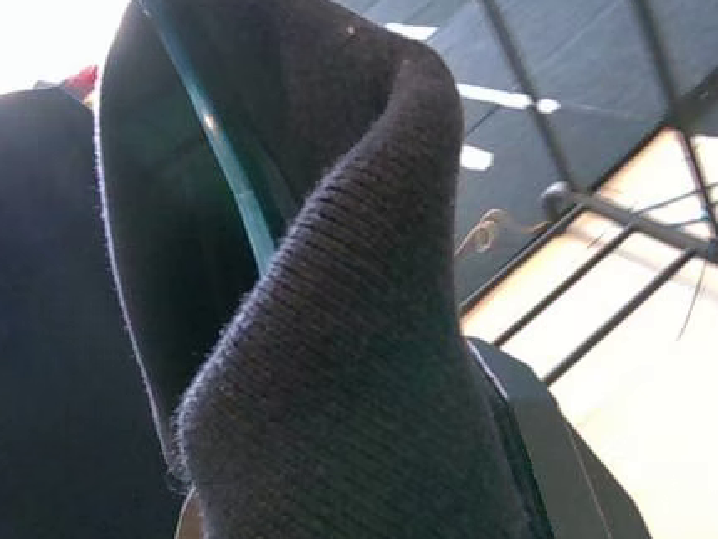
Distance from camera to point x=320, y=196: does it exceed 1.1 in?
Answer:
Yes.
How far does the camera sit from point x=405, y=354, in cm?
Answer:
Around 6.1 cm.
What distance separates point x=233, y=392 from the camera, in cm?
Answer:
Around 6.0 cm.
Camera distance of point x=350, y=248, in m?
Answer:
Around 0.061 m.
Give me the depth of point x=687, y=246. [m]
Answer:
Around 1.099 m.
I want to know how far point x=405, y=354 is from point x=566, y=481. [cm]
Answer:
Around 2.4 cm.
